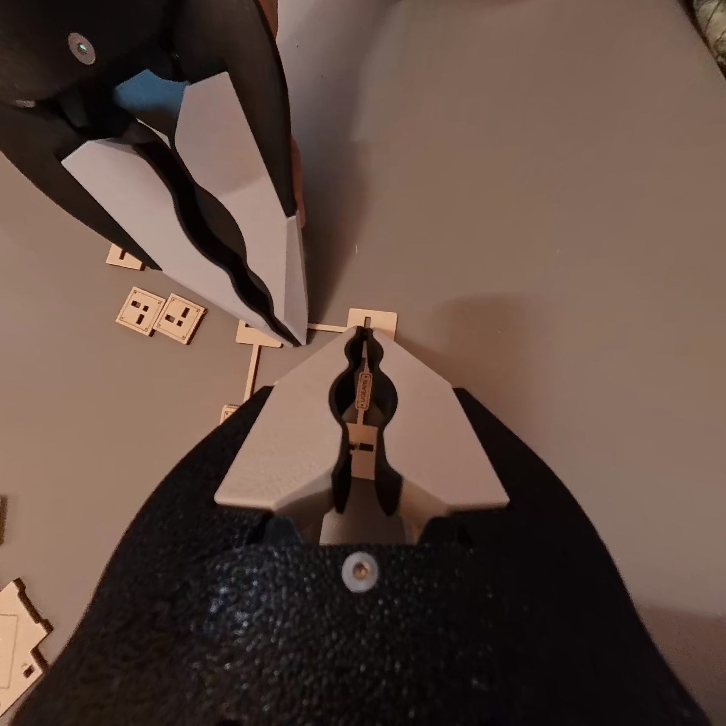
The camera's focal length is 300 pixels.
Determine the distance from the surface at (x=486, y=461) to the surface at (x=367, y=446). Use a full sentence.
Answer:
The distance of the surface at (x=486, y=461) from the surface at (x=367, y=446) is about 3.4 inches.
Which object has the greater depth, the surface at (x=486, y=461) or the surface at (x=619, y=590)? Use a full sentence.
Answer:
Of the surface at (x=486, y=461) and the surface at (x=619, y=590), the more distant from the viewpoint is the surface at (x=486, y=461).
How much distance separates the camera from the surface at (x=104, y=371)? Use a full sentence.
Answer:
The image puts the surface at (x=104, y=371) at a depth of 6.8 inches.
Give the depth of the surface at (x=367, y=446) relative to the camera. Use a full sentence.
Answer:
In camera coordinates, the surface at (x=367, y=446) has a depth of 6.0 inches.
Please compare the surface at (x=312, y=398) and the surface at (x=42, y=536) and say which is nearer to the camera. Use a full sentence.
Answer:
The nearer to the camera, of the surface at (x=312, y=398) and the surface at (x=42, y=536), is the surface at (x=312, y=398).
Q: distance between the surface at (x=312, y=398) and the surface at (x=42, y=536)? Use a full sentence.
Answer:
A string stretched from the surface at (x=312, y=398) to the surface at (x=42, y=536) would measure 7.4 inches.
